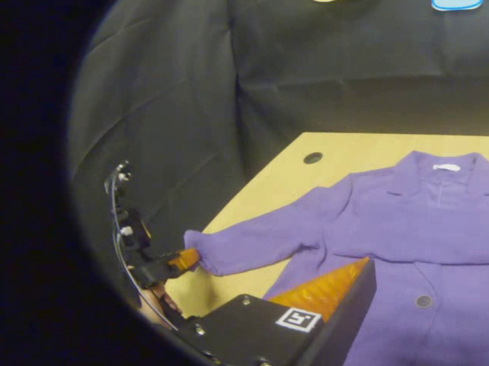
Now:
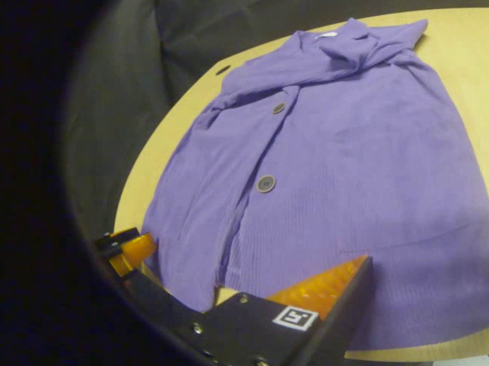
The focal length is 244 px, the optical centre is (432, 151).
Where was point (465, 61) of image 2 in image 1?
out of view
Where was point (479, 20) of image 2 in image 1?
out of view
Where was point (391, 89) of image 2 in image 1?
out of view
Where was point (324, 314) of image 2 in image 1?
on the gripper
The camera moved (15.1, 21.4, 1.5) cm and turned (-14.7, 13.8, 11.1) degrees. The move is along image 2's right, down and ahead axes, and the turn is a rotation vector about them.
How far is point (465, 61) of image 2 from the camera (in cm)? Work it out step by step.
Same point in image 1: out of view, so can't triangulate
Estimated depth ≈ 34.7 cm
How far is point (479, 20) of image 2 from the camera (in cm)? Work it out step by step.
Same point in image 1: out of view, so can't triangulate
Estimated depth ≈ 49.9 cm
